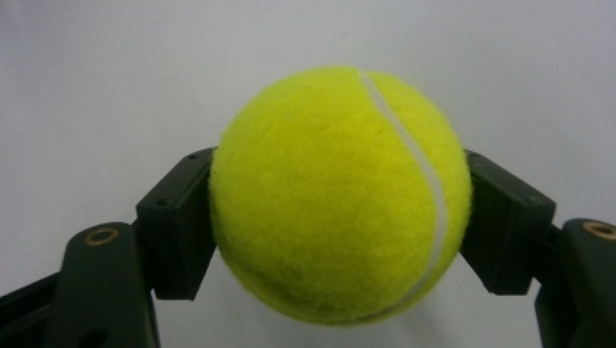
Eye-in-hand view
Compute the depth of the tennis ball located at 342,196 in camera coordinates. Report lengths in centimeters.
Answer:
6.2
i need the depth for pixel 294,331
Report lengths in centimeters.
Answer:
14.1
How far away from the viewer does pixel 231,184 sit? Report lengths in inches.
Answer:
2.8
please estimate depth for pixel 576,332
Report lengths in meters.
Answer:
0.054
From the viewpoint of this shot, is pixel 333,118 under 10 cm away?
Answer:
Yes.
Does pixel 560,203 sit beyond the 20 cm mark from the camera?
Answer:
No.
